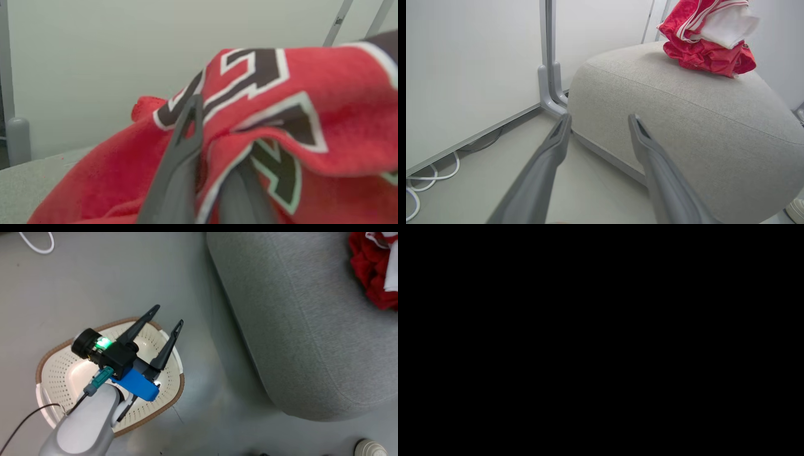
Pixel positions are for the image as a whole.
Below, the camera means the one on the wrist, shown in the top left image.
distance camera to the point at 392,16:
92.2 cm
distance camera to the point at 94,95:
63.4 cm
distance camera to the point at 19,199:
33.4 cm
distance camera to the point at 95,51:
57.1 cm
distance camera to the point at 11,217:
31.2 cm
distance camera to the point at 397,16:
91.0 cm
